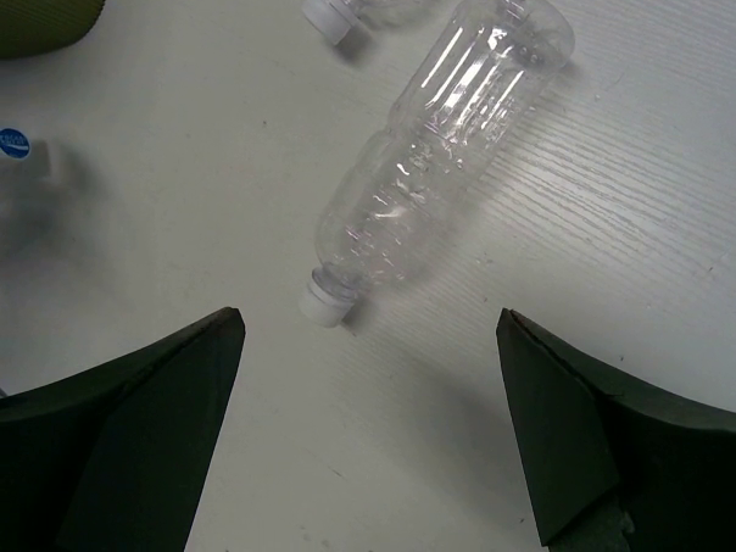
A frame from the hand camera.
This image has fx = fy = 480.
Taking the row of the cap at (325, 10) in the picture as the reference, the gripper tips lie below it.
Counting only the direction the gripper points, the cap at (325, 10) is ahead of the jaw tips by 209 mm.
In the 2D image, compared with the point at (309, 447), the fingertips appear higher.
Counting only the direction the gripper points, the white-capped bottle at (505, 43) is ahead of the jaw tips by 178 mm.
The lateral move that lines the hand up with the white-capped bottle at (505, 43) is 68 mm to the right.
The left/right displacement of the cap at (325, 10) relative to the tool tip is 33 mm to the left.
